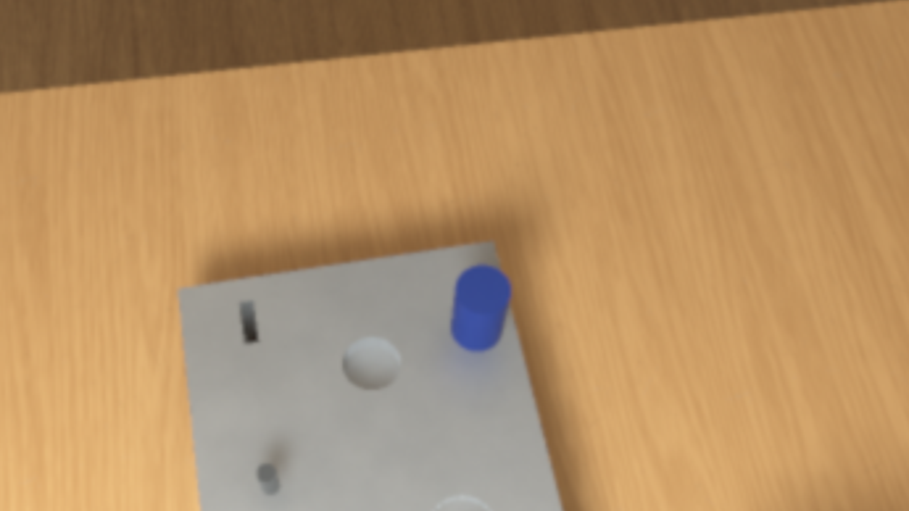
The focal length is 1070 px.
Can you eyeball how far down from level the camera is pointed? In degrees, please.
approximately 59 deg

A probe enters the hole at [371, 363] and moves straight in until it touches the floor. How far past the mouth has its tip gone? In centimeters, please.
approximately 1.0 centimetres

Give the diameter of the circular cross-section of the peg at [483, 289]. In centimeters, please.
approximately 2.5 centimetres

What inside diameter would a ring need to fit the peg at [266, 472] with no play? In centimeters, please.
approximately 0.9 centimetres

